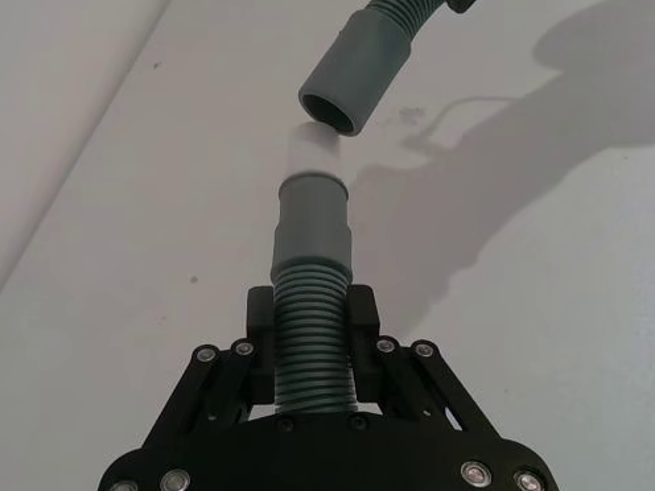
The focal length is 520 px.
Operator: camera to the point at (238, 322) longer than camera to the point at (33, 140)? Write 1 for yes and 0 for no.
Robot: 0
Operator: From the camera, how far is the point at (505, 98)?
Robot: 37.2 cm
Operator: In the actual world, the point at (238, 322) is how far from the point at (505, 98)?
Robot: 24.2 cm
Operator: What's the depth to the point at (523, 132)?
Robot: 35.3 cm
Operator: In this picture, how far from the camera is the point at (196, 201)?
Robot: 36.8 cm
